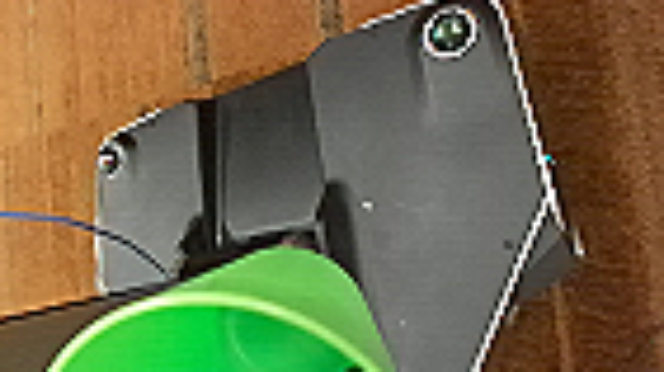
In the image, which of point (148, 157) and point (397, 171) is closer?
point (397, 171)

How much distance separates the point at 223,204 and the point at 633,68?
625 mm

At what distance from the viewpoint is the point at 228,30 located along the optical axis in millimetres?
932

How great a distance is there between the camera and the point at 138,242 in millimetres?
635

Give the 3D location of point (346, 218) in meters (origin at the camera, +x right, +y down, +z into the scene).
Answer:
(0.016, 0.038, 0.487)

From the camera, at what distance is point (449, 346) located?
1.403 ft

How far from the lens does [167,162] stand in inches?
24.93

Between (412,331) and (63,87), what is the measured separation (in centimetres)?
118.5

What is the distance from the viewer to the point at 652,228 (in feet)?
2.060

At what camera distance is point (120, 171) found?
0.666 metres

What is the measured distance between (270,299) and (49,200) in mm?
1323

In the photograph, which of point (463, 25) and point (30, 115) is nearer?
point (463, 25)

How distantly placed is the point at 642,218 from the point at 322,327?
68.9 cm

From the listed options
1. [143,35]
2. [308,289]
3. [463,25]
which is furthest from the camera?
[143,35]

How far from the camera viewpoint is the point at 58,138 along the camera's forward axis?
1.165m

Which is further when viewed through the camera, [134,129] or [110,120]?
[110,120]

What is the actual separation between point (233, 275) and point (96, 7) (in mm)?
1259

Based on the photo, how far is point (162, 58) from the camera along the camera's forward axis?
3.316ft

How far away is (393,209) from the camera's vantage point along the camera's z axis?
46.7 centimetres

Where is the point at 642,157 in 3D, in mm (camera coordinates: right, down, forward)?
(446, -40, 636)

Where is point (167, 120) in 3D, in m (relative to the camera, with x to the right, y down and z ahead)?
(-0.254, -0.102, 0.645)

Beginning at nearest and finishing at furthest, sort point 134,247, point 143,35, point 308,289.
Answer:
point 308,289, point 134,247, point 143,35

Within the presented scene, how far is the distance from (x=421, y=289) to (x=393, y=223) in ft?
0.246
